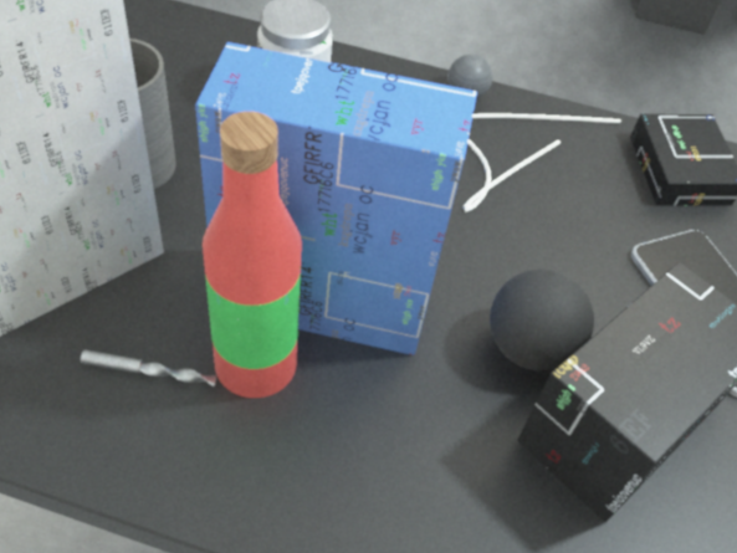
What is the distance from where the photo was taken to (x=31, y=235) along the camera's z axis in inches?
22.28

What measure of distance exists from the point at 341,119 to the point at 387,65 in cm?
38.1

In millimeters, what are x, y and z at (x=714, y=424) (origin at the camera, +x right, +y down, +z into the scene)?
(252, 108, 625)

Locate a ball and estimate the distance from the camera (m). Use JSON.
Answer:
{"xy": [541, 318], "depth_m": 0.586}

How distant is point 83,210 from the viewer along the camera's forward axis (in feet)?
1.912

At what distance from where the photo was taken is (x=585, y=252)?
715 millimetres

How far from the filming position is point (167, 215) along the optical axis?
0.699 meters

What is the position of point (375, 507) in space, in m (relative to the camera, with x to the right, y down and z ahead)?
(0.005, 0.154, 0.562)

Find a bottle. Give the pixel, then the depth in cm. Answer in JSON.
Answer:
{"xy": [252, 264], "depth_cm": 48.7}

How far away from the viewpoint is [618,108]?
6.040ft

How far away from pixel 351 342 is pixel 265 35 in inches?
10.92

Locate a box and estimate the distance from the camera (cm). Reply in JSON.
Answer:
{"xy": [641, 388], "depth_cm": 52.7}

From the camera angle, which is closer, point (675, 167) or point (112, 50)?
point (112, 50)

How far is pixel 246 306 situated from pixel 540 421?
0.693ft

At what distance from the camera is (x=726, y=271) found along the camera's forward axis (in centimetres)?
70.6

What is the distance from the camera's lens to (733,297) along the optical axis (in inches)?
27.14

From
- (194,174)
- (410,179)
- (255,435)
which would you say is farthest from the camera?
(194,174)

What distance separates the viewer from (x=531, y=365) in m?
0.607

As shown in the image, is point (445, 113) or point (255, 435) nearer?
point (445, 113)

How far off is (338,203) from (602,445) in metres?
0.222
